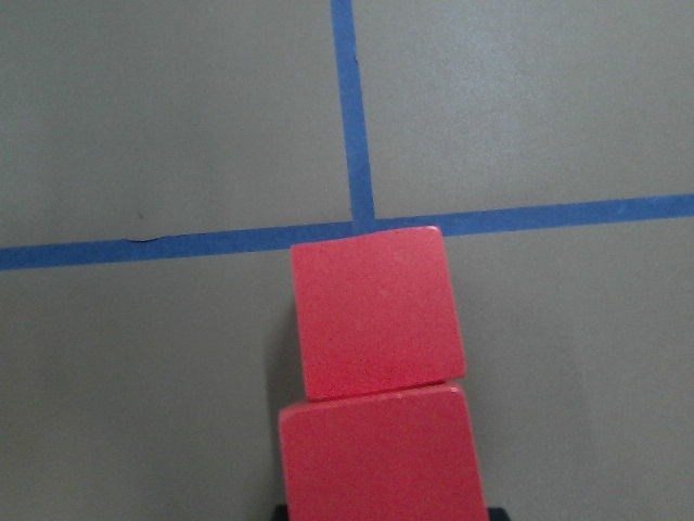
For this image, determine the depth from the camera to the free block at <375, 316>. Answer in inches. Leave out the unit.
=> 6.2
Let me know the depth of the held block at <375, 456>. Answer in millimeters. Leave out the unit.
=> 137
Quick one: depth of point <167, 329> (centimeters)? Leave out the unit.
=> 21.1
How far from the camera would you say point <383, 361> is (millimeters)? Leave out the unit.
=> 156
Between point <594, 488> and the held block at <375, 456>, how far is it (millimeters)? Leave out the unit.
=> 110
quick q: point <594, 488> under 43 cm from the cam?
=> yes
